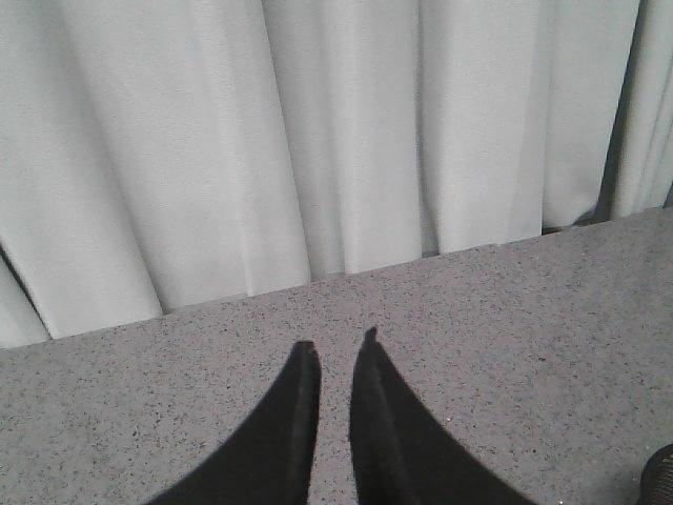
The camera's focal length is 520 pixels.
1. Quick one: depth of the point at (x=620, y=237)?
610 millimetres
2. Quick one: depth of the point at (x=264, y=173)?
464 millimetres
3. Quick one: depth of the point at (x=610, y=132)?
608 millimetres
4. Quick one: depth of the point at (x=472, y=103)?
500 millimetres
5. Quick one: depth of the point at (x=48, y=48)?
385 millimetres
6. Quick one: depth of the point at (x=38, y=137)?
400 millimetres
